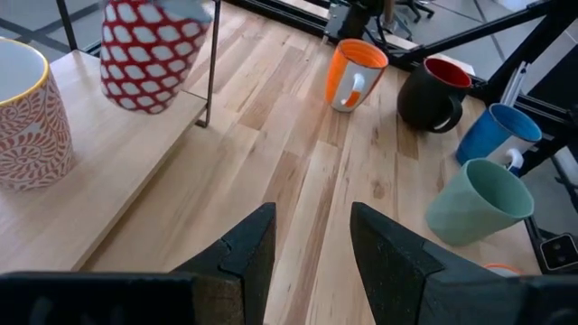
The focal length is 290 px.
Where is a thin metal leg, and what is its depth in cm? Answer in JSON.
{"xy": [205, 123], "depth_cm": 42.1}
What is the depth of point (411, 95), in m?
0.518
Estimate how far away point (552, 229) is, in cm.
177.0
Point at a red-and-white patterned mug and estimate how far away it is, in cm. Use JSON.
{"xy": [34, 130], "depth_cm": 21.9}
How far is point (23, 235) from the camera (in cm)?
24.0
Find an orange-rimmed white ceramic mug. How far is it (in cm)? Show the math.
Pixel: (352, 89)
Endpoints: (333, 108), (368, 44)
Size in the image = √((368 - 333)² + (108 - 44)²) = 73 px
True size ≈ 12.1 cm
Depth = focal length · true size / size in the image = 290 · 12.1 / 73 = 48.1 cm
